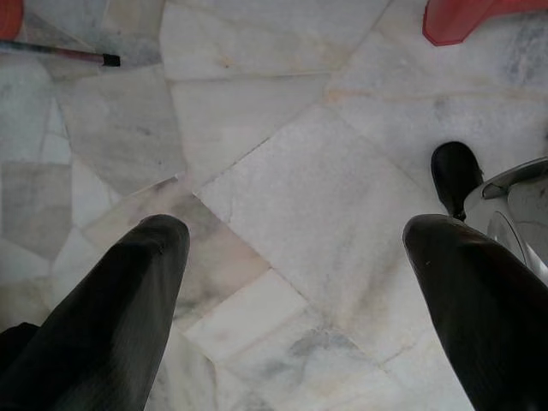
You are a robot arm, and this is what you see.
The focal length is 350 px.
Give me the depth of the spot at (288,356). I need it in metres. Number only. 0.776
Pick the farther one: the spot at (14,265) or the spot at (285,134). spot at (14,265)
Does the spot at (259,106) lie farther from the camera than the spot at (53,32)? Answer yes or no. no
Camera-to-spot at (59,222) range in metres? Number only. 0.918
